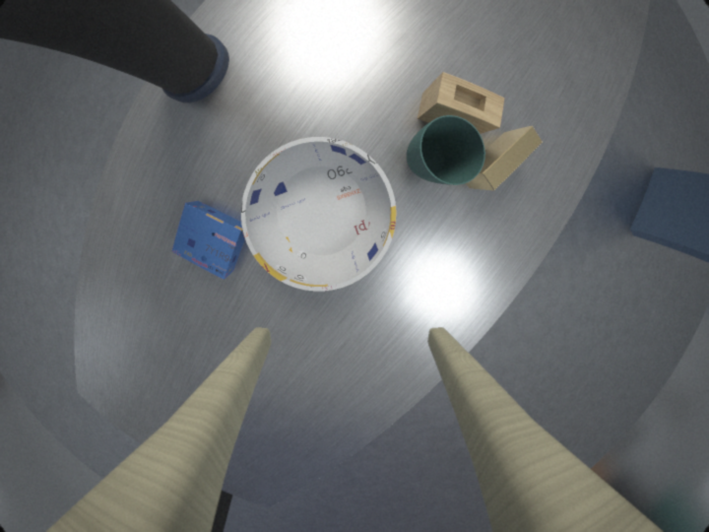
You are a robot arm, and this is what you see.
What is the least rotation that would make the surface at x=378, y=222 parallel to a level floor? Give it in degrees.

62°

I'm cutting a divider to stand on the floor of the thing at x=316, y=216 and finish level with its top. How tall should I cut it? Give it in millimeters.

45 millimeters

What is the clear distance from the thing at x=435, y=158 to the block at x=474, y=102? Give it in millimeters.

13 millimeters

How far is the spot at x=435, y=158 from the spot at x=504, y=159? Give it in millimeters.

76 millimeters

